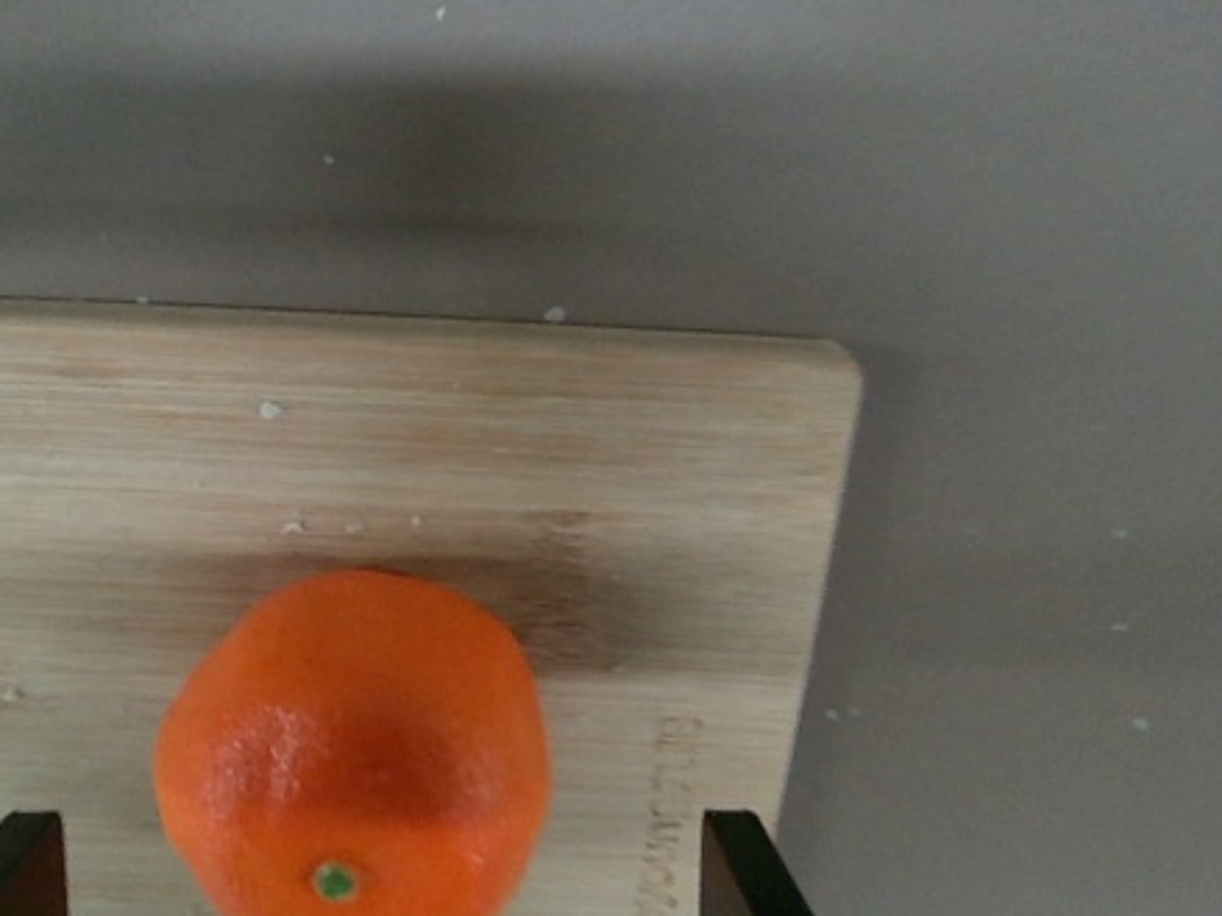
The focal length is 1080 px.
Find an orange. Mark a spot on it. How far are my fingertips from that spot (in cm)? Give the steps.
Where the fingertips would meet: at (386, 834), depth: about 16.4 cm
Orange: at (349, 750), depth: about 17.8 cm
Ahead = object depth - fingertip depth = 17.8 - 16.4 = 1.4 cm
Right of the fingertips: about -0.7 cm
Down from the fingertips: about -0.9 cm
Straight-line distance = sqrt(ahead^2 + right^2 + down^2) = sqrt(1.4^2 + (-0.7)^2 + (-0.9)^2) = 1.8 cm
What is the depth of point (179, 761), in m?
0.19
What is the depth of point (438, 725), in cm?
18.2
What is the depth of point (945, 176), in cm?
20.8
